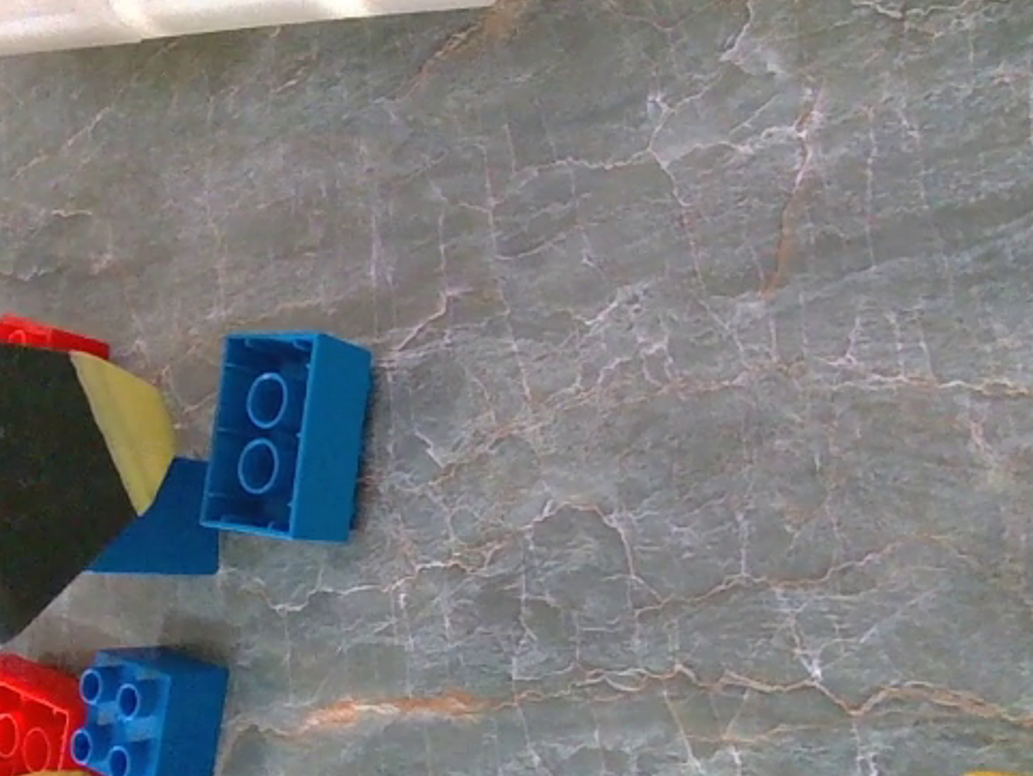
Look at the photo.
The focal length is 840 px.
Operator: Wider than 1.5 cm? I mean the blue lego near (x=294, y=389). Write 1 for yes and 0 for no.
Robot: 1
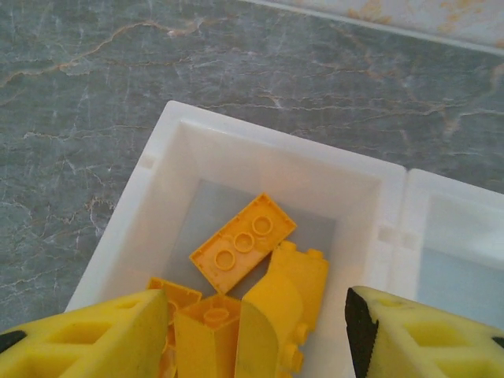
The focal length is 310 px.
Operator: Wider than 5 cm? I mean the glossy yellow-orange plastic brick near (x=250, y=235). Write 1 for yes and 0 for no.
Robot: 0
